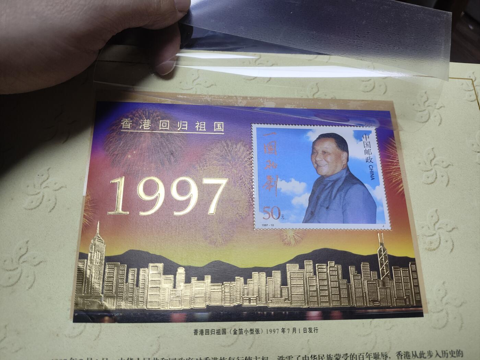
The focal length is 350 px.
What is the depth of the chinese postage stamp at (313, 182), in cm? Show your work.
Opposite edges: (253, 182), (384, 182)
True size ≈ 6.0 cm
Size in pixels = 384 − 253 = 131 px
Distance = focal length × true size ÷ size in pixels = 350 × 6.0 ÷ 131 = 16.0 cm
